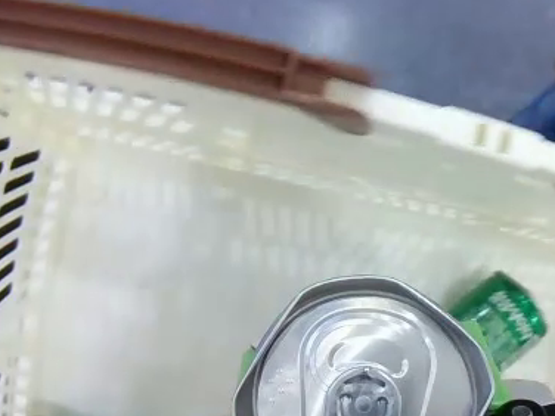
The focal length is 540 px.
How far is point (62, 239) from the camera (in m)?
0.30
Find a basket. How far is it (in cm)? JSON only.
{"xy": [112, 189], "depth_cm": 30.6}
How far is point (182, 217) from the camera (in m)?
0.31
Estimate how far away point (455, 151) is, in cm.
15.3
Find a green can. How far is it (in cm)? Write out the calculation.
Location: (499, 306)
Edges: (475, 287), (529, 348)
Size in the image = sqrt((529 - 475)^2 + (348 - 287)^2) = 81 px
Real size: about 5.0 cm
Distance from the camera = focal length * real size / size in the image = 540 * 5.0 / 81 = 33.3 cm
